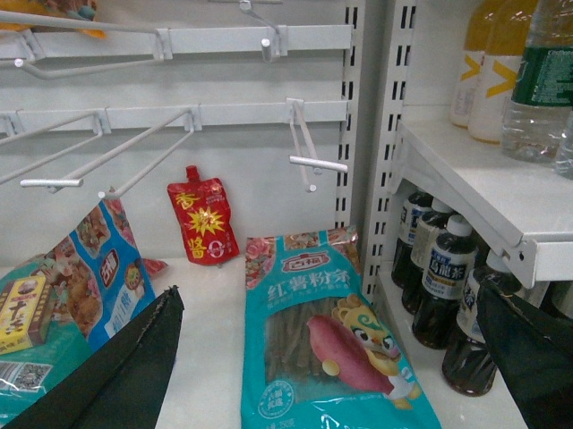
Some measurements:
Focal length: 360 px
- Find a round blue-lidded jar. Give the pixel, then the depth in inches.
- This image doesn't seem to have a round blue-lidded jar in it.
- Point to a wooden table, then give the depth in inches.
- There isn't a wooden table in this view.
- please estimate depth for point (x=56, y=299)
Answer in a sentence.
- It's 18.4 inches away.
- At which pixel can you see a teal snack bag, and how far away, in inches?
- (x=327, y=343), 16.6 inches
